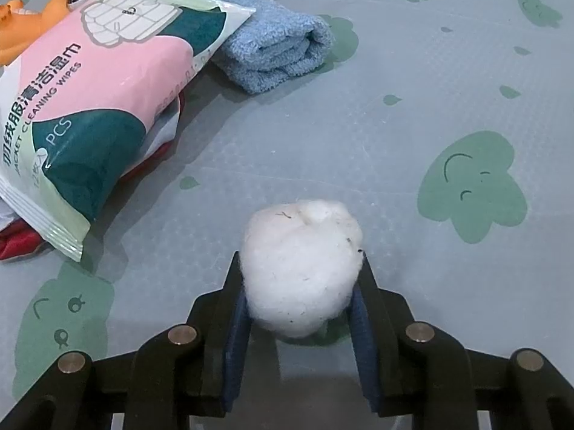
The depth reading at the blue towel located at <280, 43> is 0.172 m.
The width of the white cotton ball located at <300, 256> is 0.033 m.
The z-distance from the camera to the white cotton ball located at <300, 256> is 0.097 m.
